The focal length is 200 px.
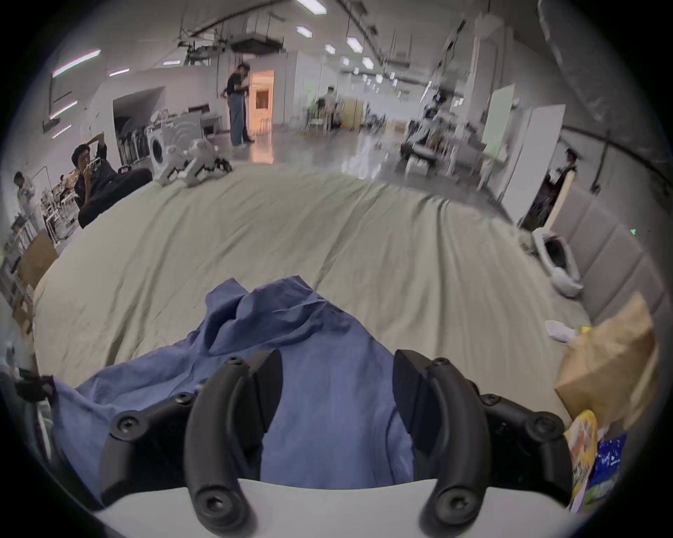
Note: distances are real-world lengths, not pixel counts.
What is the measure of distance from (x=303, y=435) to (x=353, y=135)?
21.469ft

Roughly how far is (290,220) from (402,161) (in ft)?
12.24

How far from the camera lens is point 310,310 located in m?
0.26

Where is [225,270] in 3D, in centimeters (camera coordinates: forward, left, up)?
(31.5, 19.3, -0.2)

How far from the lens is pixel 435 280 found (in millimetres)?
351

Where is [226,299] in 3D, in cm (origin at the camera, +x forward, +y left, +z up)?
(24.1, 14.7, -4.0)

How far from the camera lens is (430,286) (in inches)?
13.27

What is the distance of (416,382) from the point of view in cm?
8.0

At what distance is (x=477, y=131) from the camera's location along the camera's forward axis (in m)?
3.33

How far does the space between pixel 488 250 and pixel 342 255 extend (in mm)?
423

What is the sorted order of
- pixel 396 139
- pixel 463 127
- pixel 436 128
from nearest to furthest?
pixel 436 128, pixel 463 127, pixel 396 139

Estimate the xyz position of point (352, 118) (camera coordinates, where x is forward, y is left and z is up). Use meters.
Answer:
(5.117, -0.488, 4.774)

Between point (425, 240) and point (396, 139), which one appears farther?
point (396, 139)

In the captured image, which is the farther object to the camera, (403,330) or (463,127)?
(463,127)

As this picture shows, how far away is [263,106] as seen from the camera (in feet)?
16.37

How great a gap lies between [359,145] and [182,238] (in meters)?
4.74

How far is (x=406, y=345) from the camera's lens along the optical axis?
25.2 centimetres

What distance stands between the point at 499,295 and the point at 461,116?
5.65 m

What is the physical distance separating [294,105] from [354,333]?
721.8cm

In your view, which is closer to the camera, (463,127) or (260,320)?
(260,320)

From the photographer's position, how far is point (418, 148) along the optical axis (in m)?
3.00

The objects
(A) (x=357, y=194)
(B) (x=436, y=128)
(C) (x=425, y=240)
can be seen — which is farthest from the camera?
(B) (x=436, y=128)

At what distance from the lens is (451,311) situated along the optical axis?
0.981 ft
